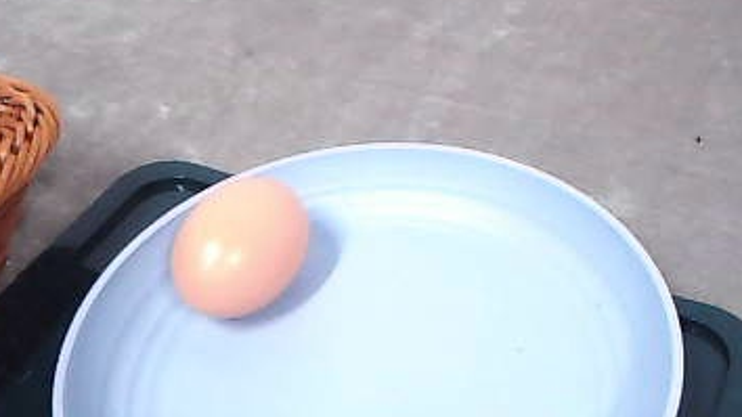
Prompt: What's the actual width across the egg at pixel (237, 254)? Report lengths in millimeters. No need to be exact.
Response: approximately 56 millimeters

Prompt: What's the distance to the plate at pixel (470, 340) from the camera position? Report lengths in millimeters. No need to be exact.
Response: approximately 330 millimeters

